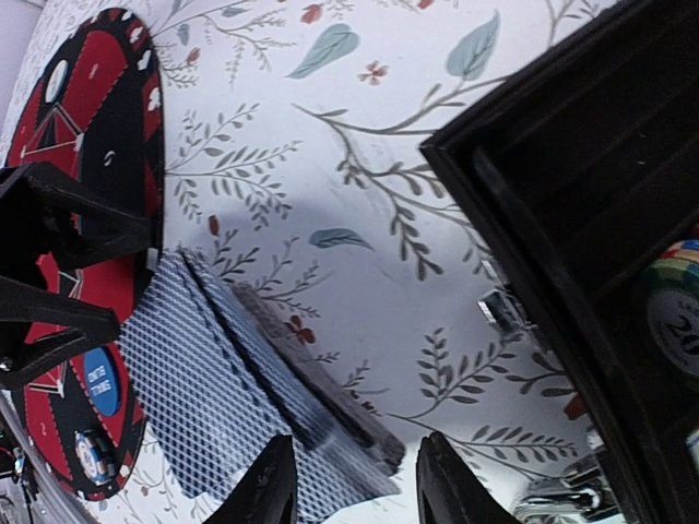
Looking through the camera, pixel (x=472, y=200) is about 7.8 centimeters away.
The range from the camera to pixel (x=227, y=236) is 15.3 centimeters.
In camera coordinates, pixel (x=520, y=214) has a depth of 7.4 centimeters.
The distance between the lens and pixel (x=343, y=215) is 13.0 centimeters.
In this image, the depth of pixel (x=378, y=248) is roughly 12.4 centimeters.
